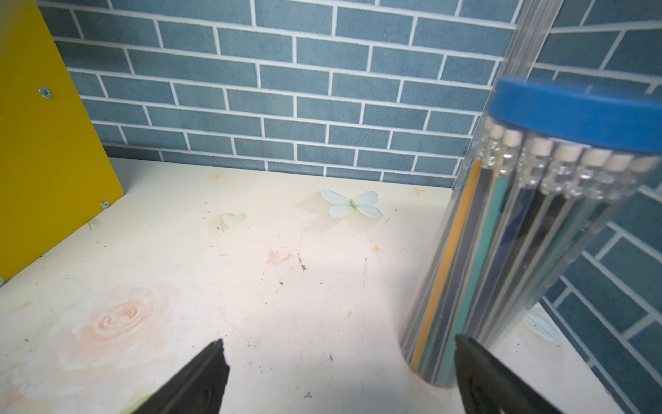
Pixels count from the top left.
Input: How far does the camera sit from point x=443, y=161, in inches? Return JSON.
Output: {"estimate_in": 19.2}
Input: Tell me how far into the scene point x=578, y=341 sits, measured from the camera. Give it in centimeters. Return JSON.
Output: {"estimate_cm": 27.6}
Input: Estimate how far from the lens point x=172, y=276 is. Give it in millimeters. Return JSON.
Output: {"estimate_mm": 252}
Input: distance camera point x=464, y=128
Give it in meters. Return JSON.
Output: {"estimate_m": 0.451}
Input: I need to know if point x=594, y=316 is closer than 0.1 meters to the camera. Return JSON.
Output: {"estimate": false}
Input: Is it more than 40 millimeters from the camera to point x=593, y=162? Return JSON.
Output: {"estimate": true}
